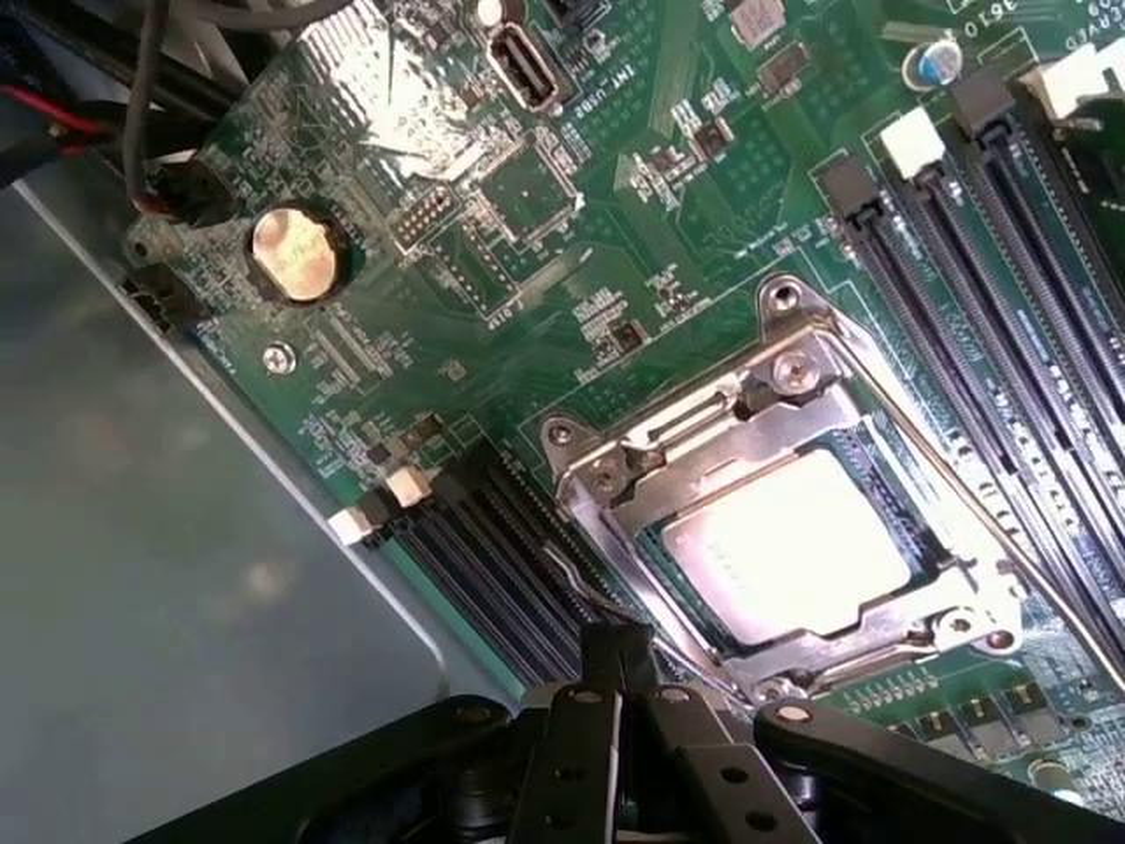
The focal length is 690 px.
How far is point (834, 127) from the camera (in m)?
0.122
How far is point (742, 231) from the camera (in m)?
0.133
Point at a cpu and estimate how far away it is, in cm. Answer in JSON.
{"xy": [805, 551], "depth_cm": 15.0}
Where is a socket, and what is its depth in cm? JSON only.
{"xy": [791, 510], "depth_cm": 14.7}
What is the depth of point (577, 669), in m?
0.184
